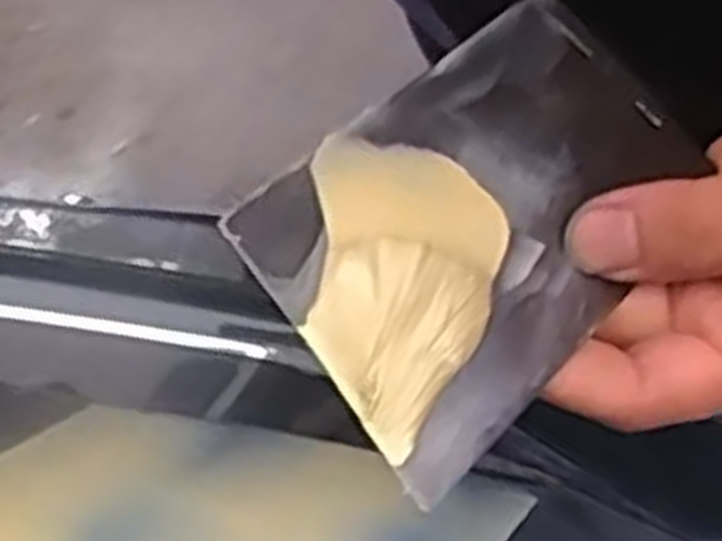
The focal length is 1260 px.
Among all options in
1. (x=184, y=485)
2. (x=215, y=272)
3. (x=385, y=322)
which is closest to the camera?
(x=385, y=322)

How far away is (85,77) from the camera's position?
1375mm

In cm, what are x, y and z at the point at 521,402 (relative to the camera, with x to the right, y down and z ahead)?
(3.5, 2.9, 27.1)

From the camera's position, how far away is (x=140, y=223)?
2.363ft

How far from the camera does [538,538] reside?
341 mm

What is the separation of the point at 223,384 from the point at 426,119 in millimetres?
282

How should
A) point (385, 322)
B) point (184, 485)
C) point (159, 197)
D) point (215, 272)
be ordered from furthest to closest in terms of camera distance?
point (159, 197) > point (215, 272) > point (184, 485) > point (385, 322)

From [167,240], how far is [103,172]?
26.35 inches

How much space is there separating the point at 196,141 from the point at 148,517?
41.90 inches

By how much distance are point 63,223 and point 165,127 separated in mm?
659

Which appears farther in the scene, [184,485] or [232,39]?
[232,39]

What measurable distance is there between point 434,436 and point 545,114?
0.317 feet

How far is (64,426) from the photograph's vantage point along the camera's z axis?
363 millimetres

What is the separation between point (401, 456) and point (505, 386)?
1.22 inches

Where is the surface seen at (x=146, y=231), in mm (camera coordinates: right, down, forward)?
(-120, -22, 720)

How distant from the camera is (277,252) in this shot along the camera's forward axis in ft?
0.88

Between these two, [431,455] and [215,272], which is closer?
[431,455]

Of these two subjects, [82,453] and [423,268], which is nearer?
[423,268]

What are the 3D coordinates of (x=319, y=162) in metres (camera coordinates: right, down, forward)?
(-0.009, -0.024, 0.282)

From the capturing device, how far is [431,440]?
0.26 metres

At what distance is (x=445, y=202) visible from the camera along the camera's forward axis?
290 millimetres

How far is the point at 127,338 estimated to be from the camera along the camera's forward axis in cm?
57.3

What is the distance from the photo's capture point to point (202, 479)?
347 mm
